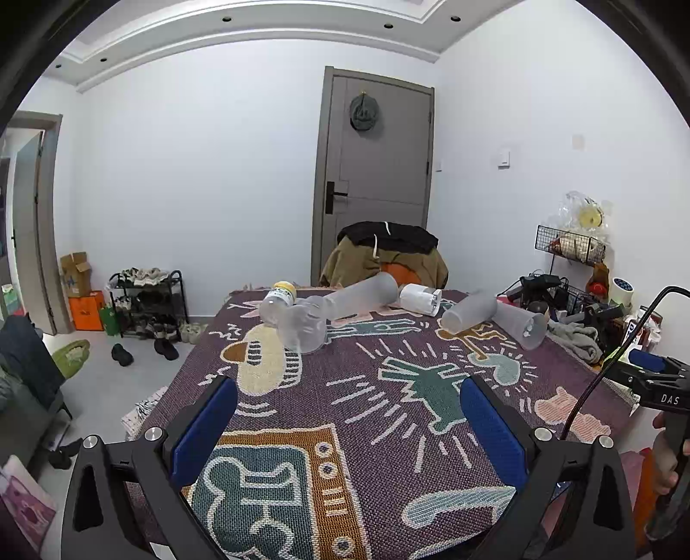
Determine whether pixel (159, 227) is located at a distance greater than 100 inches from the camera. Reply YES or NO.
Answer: NO.
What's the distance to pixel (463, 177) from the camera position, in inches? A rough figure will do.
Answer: Approximately 57 inches.
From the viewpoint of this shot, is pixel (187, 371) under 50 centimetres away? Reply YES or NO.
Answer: YES.
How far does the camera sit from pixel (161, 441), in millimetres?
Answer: Approximately 60 millimetres.
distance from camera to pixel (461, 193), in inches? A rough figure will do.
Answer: Approximately 59 inches.
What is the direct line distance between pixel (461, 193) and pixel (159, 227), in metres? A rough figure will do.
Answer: Approximately 2.16 metres.
